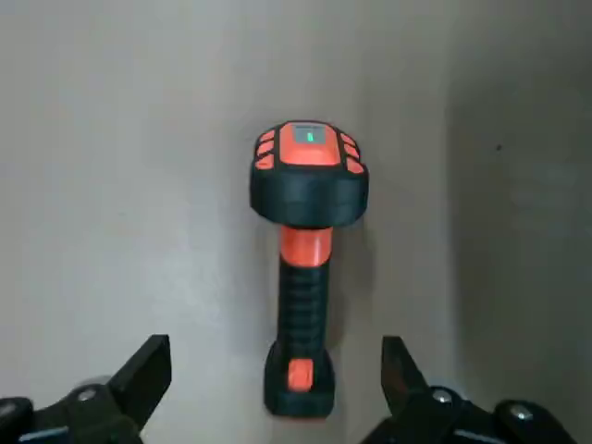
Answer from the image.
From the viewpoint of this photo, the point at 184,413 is 30 cm away.
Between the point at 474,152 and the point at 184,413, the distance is 32 cm.
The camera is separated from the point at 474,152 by 28 cm.
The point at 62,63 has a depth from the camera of 26 cm.
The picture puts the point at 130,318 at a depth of 29 cm.
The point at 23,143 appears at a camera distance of 27 cm.
